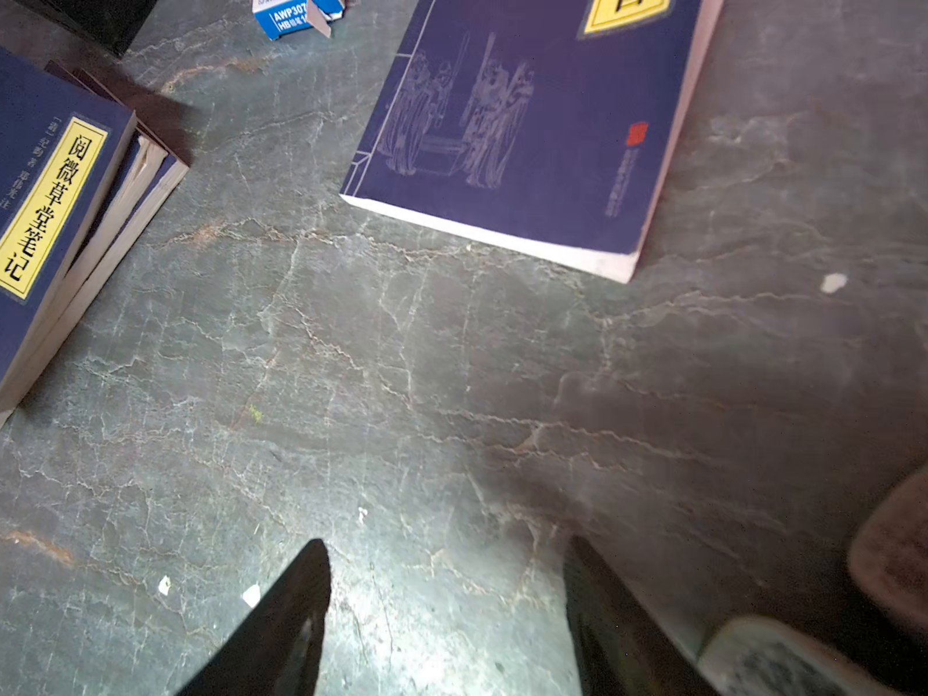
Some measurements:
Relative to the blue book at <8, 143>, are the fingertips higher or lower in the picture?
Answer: The fingertips are lower in the picture.
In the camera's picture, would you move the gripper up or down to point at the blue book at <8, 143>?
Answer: Shift up.
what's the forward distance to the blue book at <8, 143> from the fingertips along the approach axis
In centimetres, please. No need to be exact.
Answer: 18 centimeters in the pointing direction.
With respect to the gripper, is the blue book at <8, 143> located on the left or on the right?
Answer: The answer is left.
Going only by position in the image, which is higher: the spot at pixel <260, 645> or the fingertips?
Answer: The fingertips are higher in the image.
